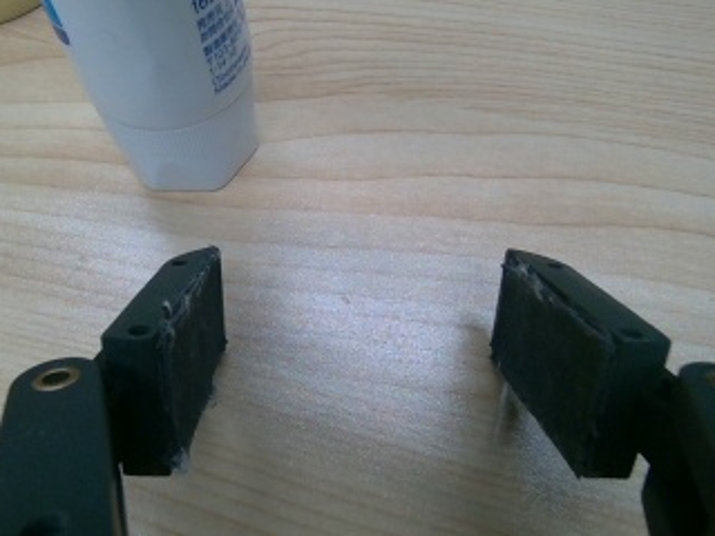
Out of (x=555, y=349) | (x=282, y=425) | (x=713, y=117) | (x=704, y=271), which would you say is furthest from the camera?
(x=713, y=117)

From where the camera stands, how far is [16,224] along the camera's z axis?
4.57 inches

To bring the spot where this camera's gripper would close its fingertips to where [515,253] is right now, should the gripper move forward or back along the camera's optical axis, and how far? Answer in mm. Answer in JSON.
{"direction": "back", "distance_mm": 20}

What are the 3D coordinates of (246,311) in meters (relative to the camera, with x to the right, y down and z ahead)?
(-0.026, 0.010, 0.110)

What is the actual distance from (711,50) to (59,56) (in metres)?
0.210

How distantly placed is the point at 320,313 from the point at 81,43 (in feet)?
0.233

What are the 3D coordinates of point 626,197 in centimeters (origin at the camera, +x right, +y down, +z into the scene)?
(7.1, -1.9, 13.4)

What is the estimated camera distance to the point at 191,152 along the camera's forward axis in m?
0.111

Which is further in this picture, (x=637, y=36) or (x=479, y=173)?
(x=637, y=36)

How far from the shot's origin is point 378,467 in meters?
0.096

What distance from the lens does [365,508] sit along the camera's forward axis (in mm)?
93

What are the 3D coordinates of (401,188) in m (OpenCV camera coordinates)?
(0.011, -0.021, 0.130)

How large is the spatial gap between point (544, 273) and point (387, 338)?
0.039 meters

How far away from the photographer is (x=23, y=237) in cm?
11.4

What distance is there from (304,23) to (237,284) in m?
0.099

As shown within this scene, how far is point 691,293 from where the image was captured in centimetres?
12.1

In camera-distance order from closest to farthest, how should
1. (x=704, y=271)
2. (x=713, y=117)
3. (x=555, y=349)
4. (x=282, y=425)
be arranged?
(x=555, y=349)
(x=282, y=425)
(x=704, y=271)
(x=713, y=117)

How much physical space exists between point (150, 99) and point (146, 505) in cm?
8.0

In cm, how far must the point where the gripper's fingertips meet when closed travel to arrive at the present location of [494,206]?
4.5

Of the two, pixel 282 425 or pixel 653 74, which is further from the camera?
pixel 653 74

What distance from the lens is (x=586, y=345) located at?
70 mm

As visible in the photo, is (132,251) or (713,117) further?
(713,117)

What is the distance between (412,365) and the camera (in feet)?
0.351

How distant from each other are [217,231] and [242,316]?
0.95 inches

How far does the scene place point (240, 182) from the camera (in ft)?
0.417

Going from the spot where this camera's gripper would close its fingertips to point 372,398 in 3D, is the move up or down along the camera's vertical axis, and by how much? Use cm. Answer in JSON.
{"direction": "down", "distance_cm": 2.1}

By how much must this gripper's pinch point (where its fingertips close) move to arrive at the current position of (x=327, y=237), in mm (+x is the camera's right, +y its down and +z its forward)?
(-8, -14, 8)
